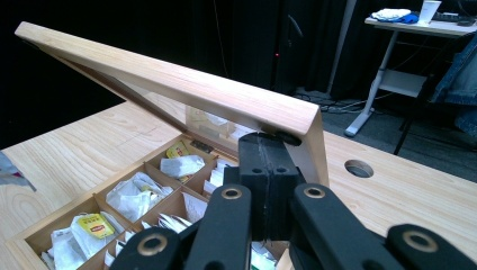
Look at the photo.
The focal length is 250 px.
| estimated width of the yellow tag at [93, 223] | 2 cm |
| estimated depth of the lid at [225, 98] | 10 cm |
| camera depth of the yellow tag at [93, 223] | 26 cm |
